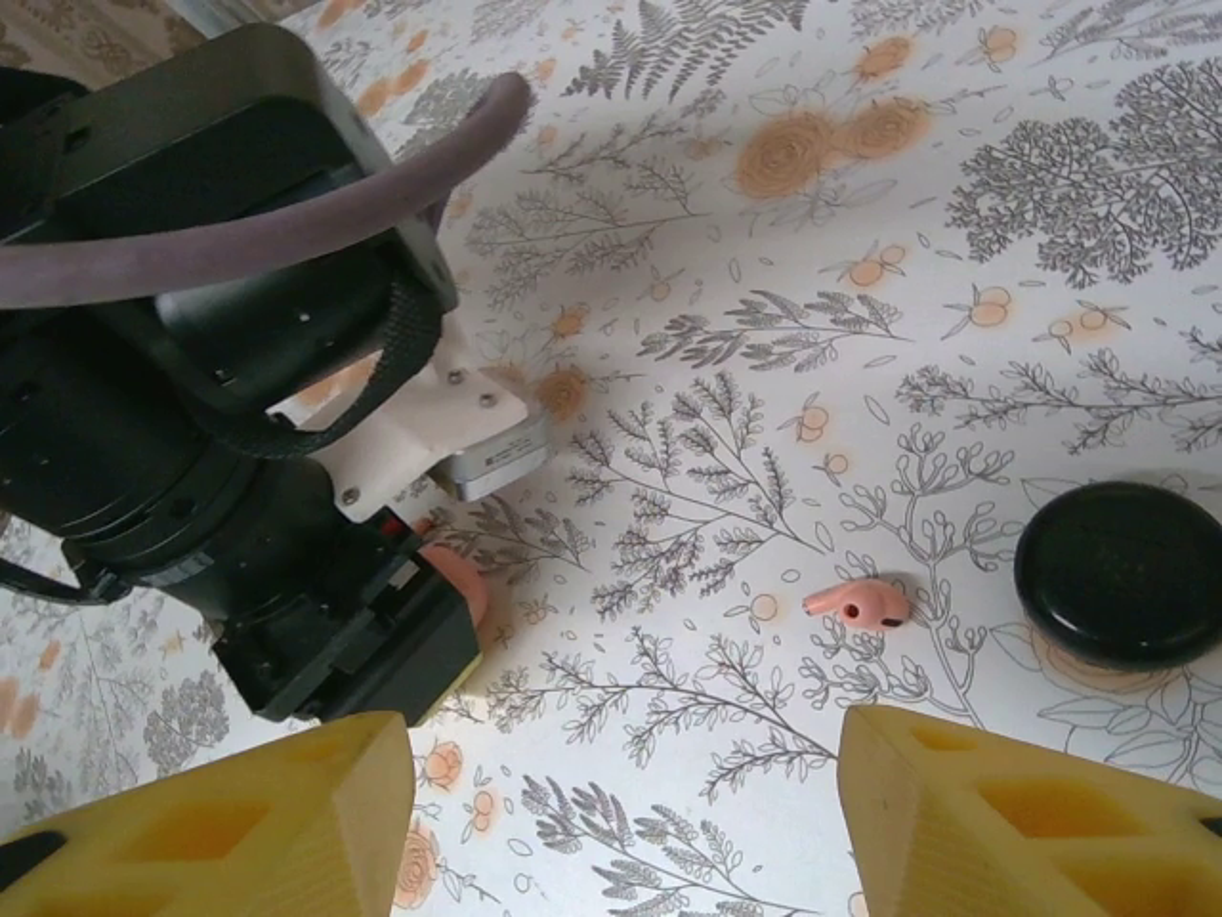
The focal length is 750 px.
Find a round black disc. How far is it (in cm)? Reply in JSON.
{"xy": [1127, 570], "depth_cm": 18.5}
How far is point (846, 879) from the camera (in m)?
0.21
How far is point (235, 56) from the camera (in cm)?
14.7
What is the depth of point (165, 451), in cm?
18.0
